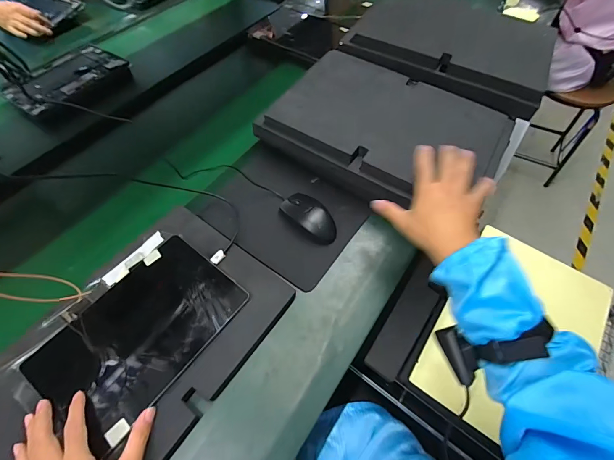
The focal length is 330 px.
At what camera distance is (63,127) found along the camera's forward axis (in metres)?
0.777

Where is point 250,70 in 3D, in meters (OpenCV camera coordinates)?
(-0.155, -0.439, 0.892)

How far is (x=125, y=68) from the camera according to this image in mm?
827

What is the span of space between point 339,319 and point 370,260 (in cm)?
12.0

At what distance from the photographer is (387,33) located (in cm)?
69.4

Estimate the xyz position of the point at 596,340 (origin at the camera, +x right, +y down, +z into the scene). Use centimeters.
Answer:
(54.6, 20.8, 62.0)

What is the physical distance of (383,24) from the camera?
0.706 meters

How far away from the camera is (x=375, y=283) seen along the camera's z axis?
0.544 m

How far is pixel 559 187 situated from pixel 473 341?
58.11 inches

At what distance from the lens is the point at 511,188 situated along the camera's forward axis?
1681 millimetres

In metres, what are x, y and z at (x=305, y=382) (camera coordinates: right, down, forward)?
(-0.002, 0.212, 0.467)

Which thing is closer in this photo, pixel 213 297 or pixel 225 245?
pixel 213 297

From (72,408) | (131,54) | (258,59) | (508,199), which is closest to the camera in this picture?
(72,408)

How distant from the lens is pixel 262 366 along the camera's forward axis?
18.76 inches

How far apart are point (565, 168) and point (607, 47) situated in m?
0.531

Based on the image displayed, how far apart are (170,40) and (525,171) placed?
1.671 meters

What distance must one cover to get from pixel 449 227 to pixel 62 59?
994 millimetres

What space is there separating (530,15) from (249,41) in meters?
0.792

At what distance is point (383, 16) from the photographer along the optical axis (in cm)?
72.0

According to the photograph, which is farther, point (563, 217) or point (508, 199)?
point (508, 199)

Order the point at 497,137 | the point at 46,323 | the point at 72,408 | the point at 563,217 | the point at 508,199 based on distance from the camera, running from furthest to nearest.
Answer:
the point at 508,199
the point at 563,217
the point at 497,137
the point at 46,323
the point at 72,408

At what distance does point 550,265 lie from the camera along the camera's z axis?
0.666 m

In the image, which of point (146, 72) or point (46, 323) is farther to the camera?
point (146, 72)
